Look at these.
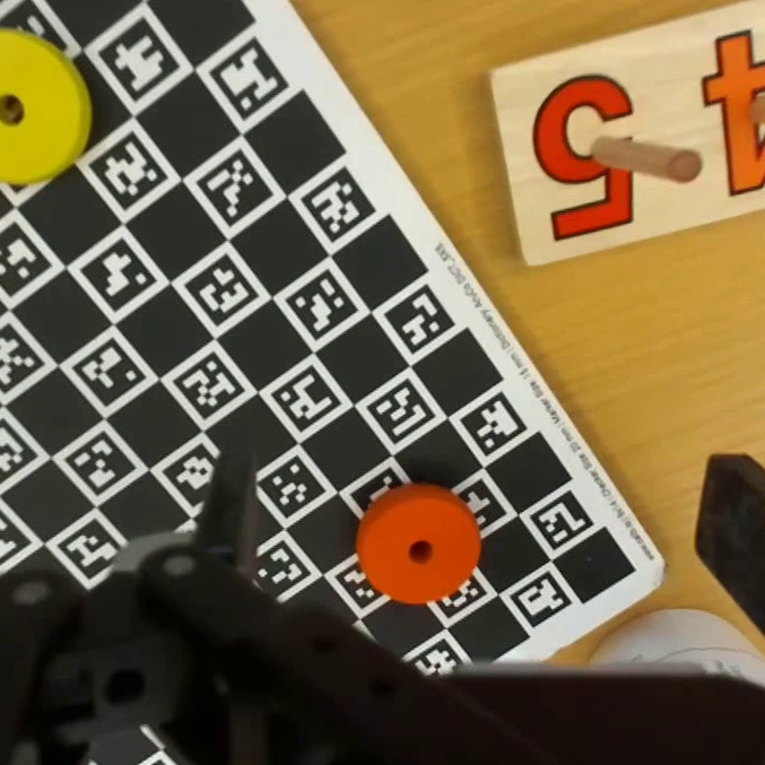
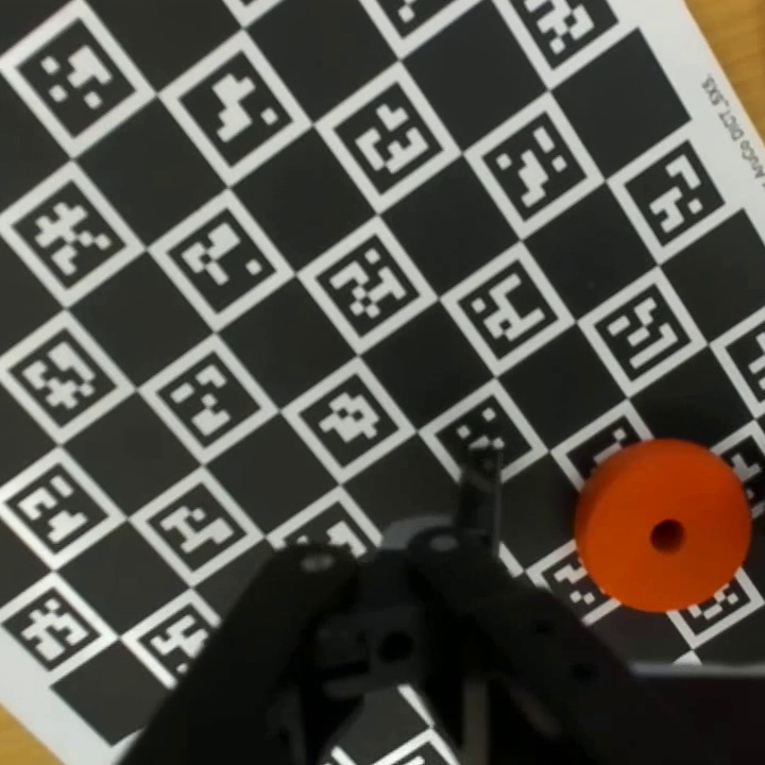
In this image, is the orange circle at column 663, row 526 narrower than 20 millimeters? no
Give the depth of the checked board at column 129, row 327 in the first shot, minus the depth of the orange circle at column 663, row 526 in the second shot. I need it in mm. 66
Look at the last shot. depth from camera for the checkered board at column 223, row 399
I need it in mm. 157
